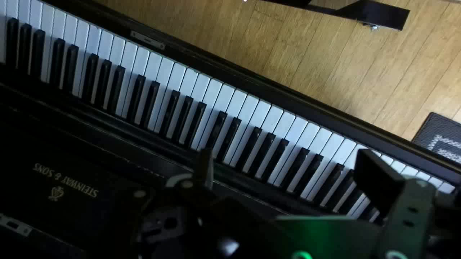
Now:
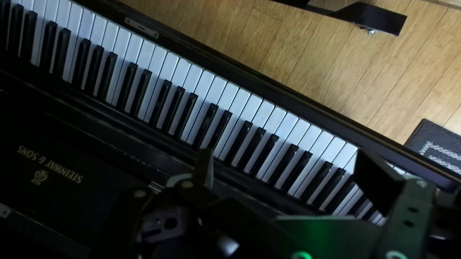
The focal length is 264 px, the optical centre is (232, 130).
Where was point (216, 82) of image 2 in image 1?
[224, 90]
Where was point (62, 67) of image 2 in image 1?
[72, 82]
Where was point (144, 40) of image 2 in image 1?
[150, 52]
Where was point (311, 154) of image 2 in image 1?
[322, 157]
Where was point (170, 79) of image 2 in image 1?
[178, 89]
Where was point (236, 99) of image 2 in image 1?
[244, 105]
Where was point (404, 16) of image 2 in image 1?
[407, 10]
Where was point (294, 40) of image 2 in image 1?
[296, 40]
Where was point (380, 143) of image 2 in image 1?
[391, 143]
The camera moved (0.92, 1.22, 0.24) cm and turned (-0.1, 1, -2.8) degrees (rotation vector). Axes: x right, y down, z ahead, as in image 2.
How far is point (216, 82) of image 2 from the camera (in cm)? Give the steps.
Match in image 1: (224, 90)
Lens distortion: small
With the camera's turn undone = (224, 90) rotated by (0.1, -1, 2.8) degrees = (221, 89)
Shift in y = 89 - 82 = 7 px, too small to triangulate
Depth by eye ≈ 47.1 cm
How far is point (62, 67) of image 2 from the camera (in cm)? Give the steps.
Match in image 1: (72, 82)
Lens distortion: small
With the camera's turn undone = (72, 82) rotated by (0.1, -1, 2.8) degrees = (68, 73)
Shift in x = 68 - 62 = 6 px, too small to triangulate
Depth by eye ≈ 51.0 cm
